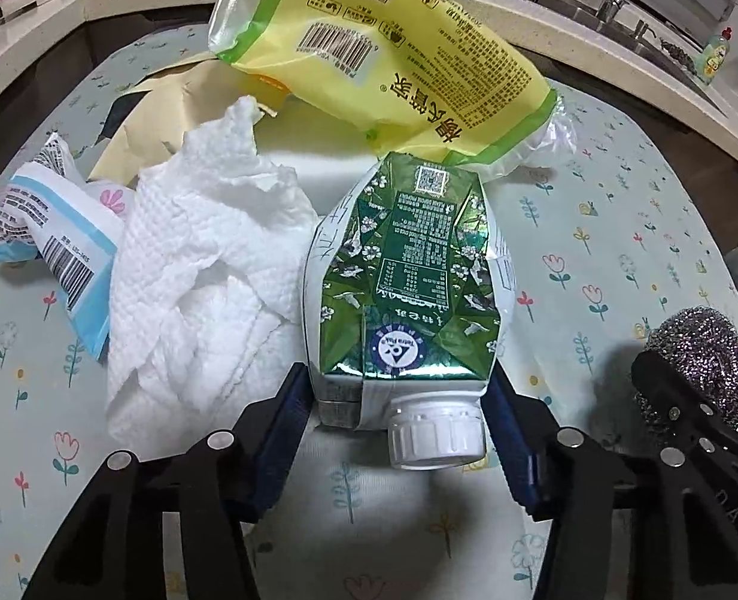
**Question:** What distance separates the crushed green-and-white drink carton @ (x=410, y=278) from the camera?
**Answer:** Close to 112 mm.

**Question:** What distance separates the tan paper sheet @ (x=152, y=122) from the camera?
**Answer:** Close to 154 mm.

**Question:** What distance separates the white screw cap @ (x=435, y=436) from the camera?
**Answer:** Close to 96 mm.

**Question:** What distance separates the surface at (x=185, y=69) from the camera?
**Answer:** Close to 156 mm.

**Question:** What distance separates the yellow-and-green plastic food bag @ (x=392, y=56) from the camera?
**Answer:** Close to 144 mm.

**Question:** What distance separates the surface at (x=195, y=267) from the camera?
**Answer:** Close to 123 mm.

